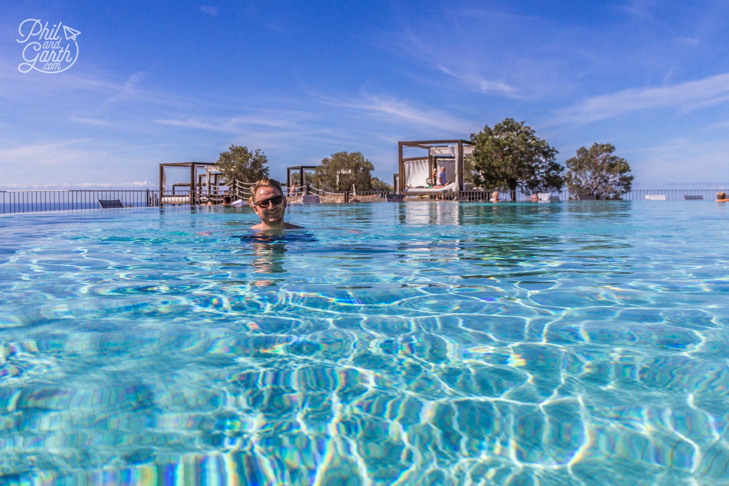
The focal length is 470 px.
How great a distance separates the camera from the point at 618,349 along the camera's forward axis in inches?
88.0

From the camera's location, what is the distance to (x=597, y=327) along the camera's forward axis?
2588 millimetres

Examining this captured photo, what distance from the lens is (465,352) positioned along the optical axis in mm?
2229

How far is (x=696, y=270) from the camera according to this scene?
4.43 metres

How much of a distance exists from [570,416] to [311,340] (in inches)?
50.0

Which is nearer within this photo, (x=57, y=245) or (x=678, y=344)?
(x=678, y=344)

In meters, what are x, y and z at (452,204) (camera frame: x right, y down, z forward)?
(4.48, -1.96, 23.59)

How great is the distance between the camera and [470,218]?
12.7m

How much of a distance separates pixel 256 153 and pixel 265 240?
89.1 ft

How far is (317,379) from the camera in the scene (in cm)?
194

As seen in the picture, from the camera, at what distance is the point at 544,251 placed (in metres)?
5.99

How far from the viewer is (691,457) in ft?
4.63

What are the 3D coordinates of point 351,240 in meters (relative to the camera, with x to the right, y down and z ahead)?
(-0.21, -0.04, 7.41)

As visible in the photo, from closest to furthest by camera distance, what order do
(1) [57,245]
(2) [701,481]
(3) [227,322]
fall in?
(2) [701,481] → (3) [227,322] → (1) [57,245]

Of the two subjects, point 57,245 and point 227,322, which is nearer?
point 227,322

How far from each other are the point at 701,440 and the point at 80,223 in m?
13.4

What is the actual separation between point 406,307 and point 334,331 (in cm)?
68

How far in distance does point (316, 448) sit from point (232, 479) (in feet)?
0.86

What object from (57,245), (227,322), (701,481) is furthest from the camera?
(57,245)

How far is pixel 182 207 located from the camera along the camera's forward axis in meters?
26.1

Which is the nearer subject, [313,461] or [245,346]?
[313,461]

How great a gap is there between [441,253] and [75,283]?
386 cm

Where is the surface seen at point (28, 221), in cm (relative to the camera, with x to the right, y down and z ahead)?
(-916, -60, 1269)
